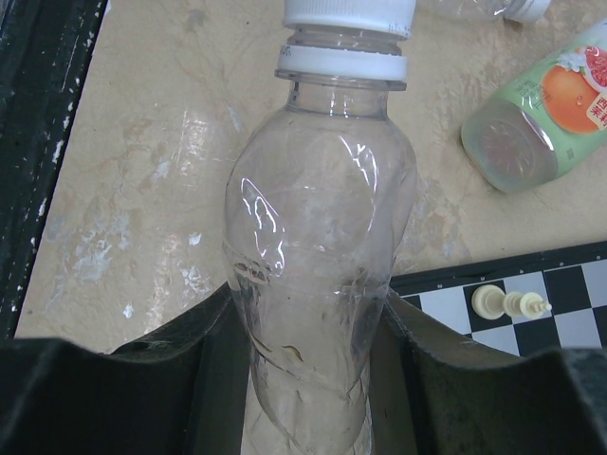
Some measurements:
| distance camera to the spot at pixel (374, 74) (inches) | 3.2 |
| the spot at pixel (142, 318) z-depth (inches) | 10.6 |
| more distant of the spot at pixel (232, 150) / the spot at pixel (239, 410) | spot at pixel (232, 150) |
| range to the spot at pixel (528, 300) (inches) | 9.3 |
| the spot at pixel (39, 181) → the spot at pixel (239, 410) length (inches) | 10.0 |
| depth reading for the spot at pixel (333, 89) (inches) | 3.3 |
| estimated depth of the spot at pixel (39, 181) (inches) | 10.6 |
| the spot at pixel (333, 89) / the spot at pixel (528, 300) distance (inches) | 8.5 |
